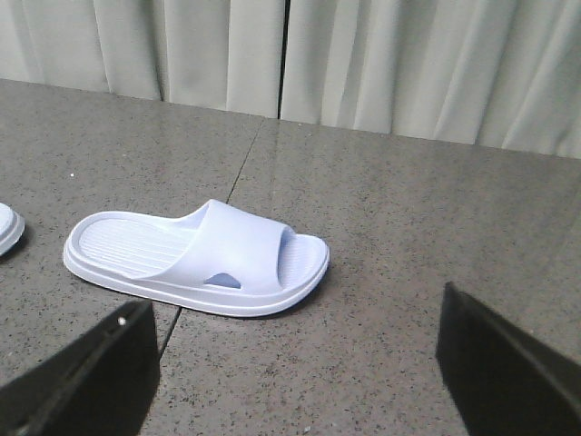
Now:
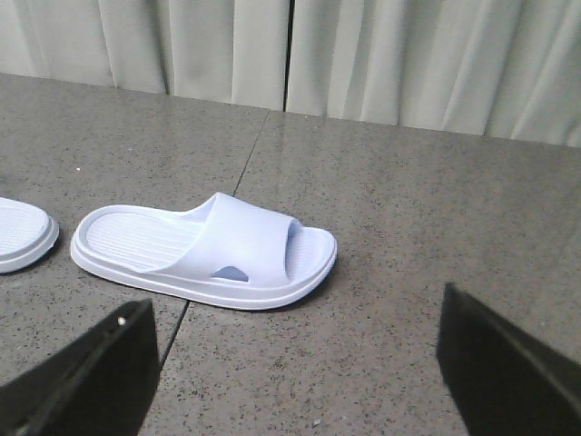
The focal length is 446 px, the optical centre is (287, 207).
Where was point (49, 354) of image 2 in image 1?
[40, 360]
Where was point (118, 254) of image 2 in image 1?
[111, 261]
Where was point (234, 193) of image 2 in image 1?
[228, 200]
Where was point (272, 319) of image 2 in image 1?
[264, 326]
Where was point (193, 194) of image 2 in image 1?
[187, 201]
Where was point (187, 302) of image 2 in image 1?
[179, 308]
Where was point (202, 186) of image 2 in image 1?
[196, 193]
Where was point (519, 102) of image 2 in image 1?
[510, 112]
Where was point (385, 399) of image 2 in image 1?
[375, 406]
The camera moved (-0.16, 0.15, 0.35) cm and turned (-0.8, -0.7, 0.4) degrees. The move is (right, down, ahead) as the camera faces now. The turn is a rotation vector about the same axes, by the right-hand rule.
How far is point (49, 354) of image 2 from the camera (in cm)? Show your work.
Same point in image 1: (40, 360)
Lens distortion: small
Corrected for the turn = (40, 360) rotated by (0.8, 0.7, -0.4) degrees = (49, 354)
Disparity in x = 49 - 49 = 0 px, too small to triangulate
Depth ≈ 33.3 cm
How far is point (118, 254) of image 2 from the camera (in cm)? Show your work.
Same point in image 1: (111, 261)
Lens distortion: small
Corrected for the turn = (111, 261) rotated by (0.8, 0.7, -0.4) degrees = (118, 256)
Disparity in y = 256 - 254 = 2 px, too small to triangulate
Depth ≈ 39.3 cm
